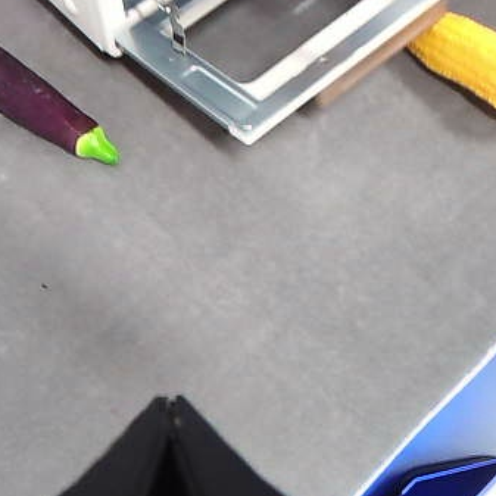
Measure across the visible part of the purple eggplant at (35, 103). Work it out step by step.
Actual size ≈ 3.9 cm
Edge pixels: (20, 124), (49, 86)
Apparent size = √((49 − 20)² + (124 − 86)²) = 48 px
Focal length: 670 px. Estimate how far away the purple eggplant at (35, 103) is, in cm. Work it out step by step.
Distance = focal length × actual size ÷ apparent size = 670 × 3.9 ÷ 48 = 54.4 cm
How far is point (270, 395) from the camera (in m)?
0.451
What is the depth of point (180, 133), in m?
0.541
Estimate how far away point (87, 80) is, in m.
0.570
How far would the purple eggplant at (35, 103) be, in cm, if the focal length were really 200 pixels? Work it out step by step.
Distance = focal length × actual size ÷ apparent size = 200 × 3.9 ÷ 48 = 16.2 cm
